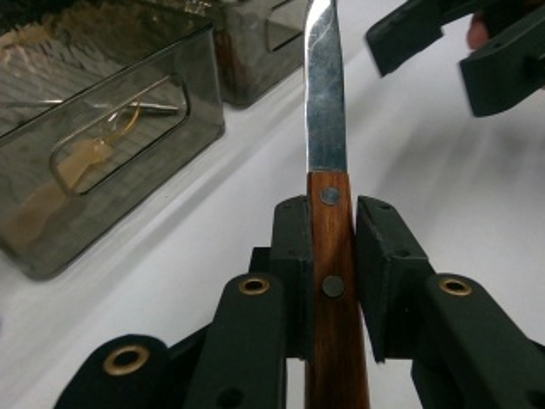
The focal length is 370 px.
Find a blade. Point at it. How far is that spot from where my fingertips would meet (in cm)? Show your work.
Where the fingertips would meet: at (331, 229), depth ≈ 11.4 cm
Blade: at (322, 86), depth ≈ 12.3 cm
Forward = object depth − fingertip depth = 12.3 − 11.4 = 0.9 cm
Right of the fingertips ≈ -0.2 cm
Down from the fingertips ≈ -4.7 cm
Straight-line distance = √(forward² + right² + down²) = √(0.9² + (-0.2)² + (-4.7)²) = 4.8 cm
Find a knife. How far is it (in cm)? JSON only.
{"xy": [336, 375], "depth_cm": 7.9}
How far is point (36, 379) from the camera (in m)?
0.154
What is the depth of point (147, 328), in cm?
17.0
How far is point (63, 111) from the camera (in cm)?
15.4
